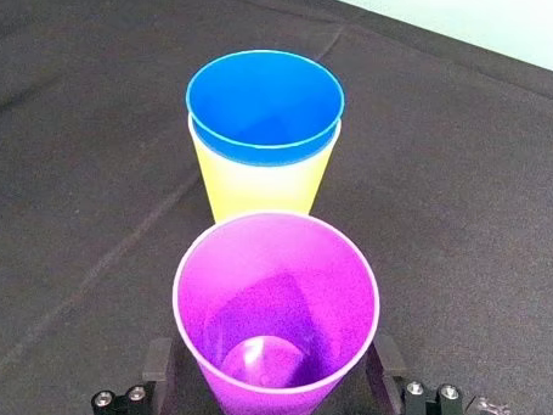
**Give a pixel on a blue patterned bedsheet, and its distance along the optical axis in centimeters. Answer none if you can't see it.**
none

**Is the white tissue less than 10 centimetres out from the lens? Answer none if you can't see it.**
none

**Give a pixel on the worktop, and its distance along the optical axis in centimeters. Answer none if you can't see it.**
(17, 216), 26.1 centimetres

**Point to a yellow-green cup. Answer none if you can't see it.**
(259, 188)

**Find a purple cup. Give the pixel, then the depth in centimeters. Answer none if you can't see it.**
(274, 313), 20.5 centimetres

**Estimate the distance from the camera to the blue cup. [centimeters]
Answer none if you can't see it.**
Roughly 22.6 centimetres.

